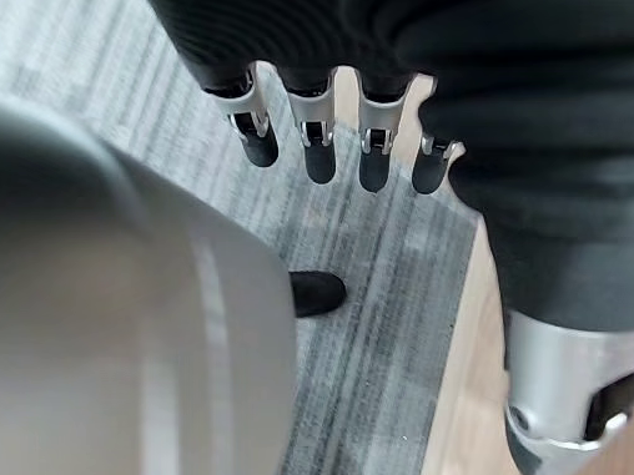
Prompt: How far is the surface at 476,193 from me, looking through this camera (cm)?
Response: 6.5cm.

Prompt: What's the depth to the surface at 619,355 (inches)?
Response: Its depth is about 2.4in.

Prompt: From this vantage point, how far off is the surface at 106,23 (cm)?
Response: The camera is 60.0cm from the surface at 106,23.

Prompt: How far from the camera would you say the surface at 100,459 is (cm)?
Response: 11.9cm, roughly.

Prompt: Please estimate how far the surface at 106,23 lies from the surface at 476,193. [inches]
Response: Approximately 26.9in.

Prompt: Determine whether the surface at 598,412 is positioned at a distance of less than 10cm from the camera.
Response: yes

